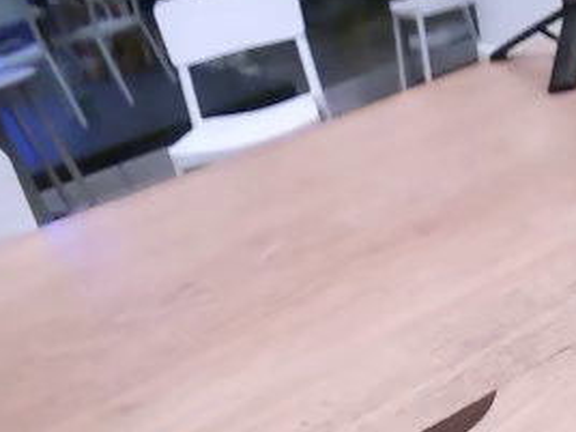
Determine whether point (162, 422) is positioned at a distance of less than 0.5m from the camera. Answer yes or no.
Yes.
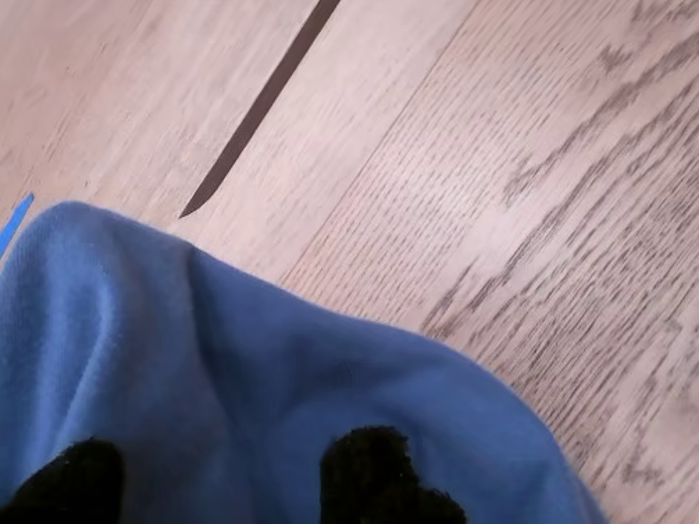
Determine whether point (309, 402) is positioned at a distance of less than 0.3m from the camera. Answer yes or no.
Yes.
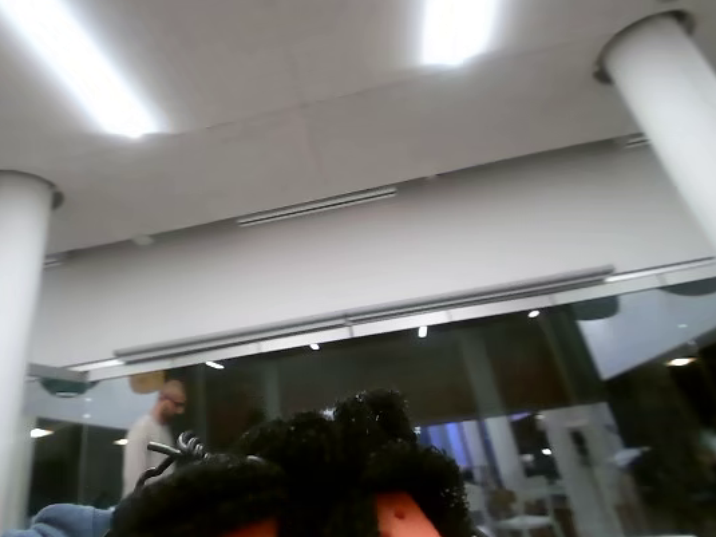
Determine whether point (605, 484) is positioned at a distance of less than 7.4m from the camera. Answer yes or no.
Yes.
